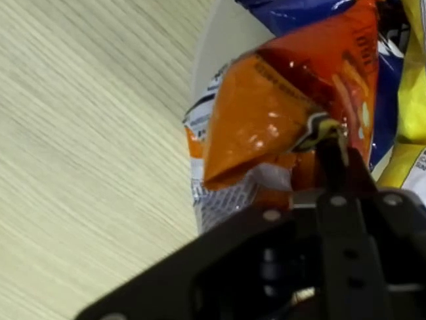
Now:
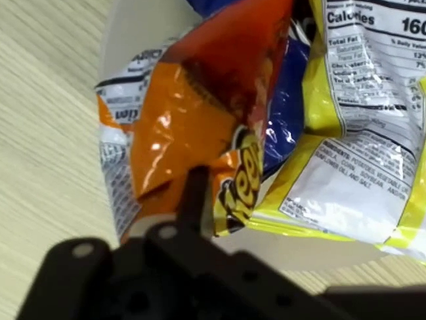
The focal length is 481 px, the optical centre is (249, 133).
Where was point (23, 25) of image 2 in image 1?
[74, 27]
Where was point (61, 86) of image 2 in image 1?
[107, 89]
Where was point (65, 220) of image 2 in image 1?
[99, 223]
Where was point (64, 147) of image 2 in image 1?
[106, 151]
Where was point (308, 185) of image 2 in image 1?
hidden
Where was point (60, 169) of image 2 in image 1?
[99, 172]
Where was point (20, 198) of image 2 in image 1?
[57, 200]
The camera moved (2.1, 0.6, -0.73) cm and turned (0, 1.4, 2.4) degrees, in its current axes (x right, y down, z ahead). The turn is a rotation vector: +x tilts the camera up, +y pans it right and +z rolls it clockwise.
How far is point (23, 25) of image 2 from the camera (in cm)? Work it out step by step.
Match in image 1: (74, 27)
Lens distortion: small
Corrected for the turn = (74, 27) rotated by (0, -1.4, -2.4) degrees = (56, 34)
Shift in x = 56 - 23 = 33 px
Pixels from centre = 56 - 249 = -193 px
Depth = (focal length * move right - pixels from centre * move ahead) / shift = (481 * 2.1 - (-193) * (-0.73)) / 33 = (1010.1 - 140.89) / 33 = 869.21 / 33 = 26.3 cm
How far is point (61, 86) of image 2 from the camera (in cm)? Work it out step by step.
Match in image 1: (107, 89)
Lens distortion: small
Corrected for the turn = (107, 89) rotated by (0, -1.4, -2.4) degrees = (92, 95)
Shift in x = 92 - 61 = 31 px
Pixels from centre = 92 - 249 = -157 px
Depth = (focal length * move right - pixels from centre * move ahead) / shift = (481 * 2.1 - (-157) * (-0.73)) / 31 = (1010.1 - 114.61) / 31 = 895.49 / 31 = 28.9 cm
